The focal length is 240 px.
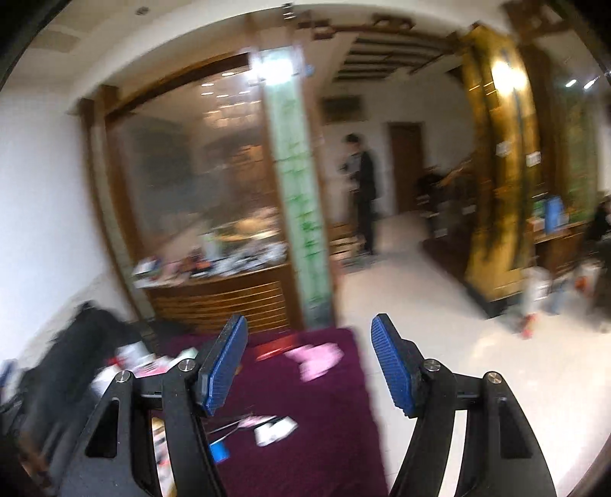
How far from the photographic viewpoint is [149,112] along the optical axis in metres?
1.12

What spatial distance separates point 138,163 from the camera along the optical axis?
1275mm

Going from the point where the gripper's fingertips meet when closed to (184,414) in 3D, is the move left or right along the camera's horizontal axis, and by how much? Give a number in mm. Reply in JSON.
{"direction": "left", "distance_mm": 36}

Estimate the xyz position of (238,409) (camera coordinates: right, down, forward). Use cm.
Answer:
(-23.0, 50.8, 65.3)

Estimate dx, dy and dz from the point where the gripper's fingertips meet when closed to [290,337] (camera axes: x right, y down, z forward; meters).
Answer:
(-0.070, 0.293, 0.819)

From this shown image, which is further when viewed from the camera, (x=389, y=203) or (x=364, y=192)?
(x=389, y=203)

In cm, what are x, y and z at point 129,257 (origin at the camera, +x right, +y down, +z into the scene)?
(-130.6, -1.0, 137.6)

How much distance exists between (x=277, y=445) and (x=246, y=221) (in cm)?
129.0

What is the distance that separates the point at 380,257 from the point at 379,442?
2835 millimetres

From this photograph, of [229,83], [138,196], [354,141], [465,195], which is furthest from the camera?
[465,195]

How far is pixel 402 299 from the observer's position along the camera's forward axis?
223.3 cm

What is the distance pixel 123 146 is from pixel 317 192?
1.51 metres

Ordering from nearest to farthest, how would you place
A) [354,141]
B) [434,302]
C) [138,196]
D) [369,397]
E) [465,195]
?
[369,397] < [138,196] < [434,302] < [354,141] < [465,195]

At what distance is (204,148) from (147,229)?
77.4 centimetres

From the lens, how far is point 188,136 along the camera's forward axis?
1.24 m

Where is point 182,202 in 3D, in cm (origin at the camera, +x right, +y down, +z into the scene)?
(-85.1, -39.3, 142.3)

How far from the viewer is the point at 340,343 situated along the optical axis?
89.4 centimetres

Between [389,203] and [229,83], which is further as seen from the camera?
[389,203]

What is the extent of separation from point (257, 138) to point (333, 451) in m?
1.53

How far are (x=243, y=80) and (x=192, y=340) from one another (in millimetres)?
1507

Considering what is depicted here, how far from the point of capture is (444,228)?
2987 mm

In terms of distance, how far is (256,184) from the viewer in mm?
1397

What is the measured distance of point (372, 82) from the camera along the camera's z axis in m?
3.37

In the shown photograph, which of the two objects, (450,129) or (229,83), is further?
(450,129)

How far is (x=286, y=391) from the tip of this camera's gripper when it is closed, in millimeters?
726

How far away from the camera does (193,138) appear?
124.8 cm

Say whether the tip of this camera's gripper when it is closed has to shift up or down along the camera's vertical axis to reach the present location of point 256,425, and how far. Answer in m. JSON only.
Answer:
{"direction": "down", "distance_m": 0.484}
